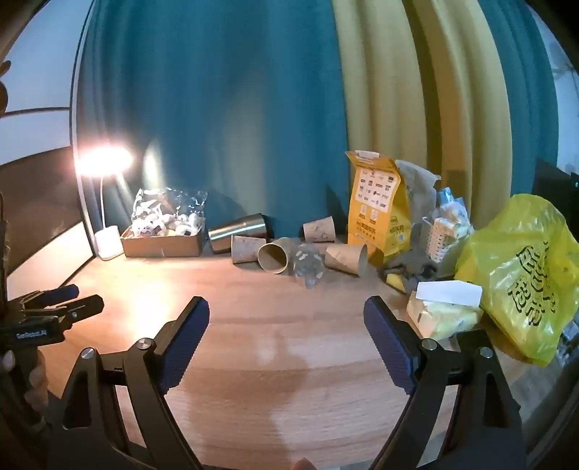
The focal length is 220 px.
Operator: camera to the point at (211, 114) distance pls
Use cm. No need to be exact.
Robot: Its depth is about 52 centimeters.
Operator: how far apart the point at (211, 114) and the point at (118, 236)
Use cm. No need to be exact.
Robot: roughly 49 centimeters
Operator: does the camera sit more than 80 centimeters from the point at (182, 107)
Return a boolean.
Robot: false
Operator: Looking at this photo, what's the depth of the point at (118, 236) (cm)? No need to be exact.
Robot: Close to 59 centimeters.
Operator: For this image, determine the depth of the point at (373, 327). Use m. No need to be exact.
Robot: Roughly 0.10 meters.
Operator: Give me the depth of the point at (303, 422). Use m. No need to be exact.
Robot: Its depth is about 0.19 meters.
